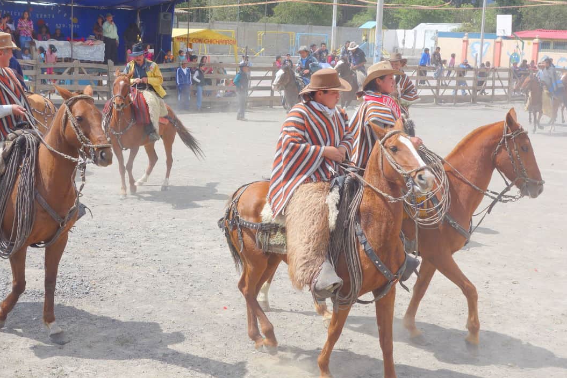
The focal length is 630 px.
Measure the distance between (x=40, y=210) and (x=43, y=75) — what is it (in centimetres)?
1486

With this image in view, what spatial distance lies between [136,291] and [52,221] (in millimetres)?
1425

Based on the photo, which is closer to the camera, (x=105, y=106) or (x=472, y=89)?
(x=105, y=106)

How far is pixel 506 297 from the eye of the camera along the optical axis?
630 centimetres

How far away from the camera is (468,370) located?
4.86 metres

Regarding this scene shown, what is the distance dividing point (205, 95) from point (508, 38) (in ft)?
132

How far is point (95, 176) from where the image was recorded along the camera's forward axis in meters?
11.2

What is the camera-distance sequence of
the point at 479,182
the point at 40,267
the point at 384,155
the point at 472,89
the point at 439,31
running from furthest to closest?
1. the point at 439,31
2. the point at 472,89
3. the point at 40,267
4. the point at 479,182
5. the point at 384,155

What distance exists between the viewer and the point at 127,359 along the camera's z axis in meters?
4.81

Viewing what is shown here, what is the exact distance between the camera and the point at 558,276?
22.6 ft

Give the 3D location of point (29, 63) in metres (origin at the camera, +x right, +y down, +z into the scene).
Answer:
(-7.39, -3.65, 18.18)

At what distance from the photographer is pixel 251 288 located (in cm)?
506

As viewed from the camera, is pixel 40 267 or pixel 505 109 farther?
pixel 505 109

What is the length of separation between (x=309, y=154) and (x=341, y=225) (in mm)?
563

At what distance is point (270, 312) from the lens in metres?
5.87

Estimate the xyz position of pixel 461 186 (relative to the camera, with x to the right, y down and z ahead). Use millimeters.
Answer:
(1536, -25, 5442)

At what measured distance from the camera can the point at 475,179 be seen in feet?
18.0

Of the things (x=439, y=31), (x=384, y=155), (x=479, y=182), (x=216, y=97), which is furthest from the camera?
(x=439, y=31)

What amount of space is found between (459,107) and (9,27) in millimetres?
17088

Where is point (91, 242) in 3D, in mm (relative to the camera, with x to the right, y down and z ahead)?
(-2326, 653, 7555)

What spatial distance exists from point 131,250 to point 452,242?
385cm

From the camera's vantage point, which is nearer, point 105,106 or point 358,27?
point 105,106

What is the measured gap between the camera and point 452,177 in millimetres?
5493
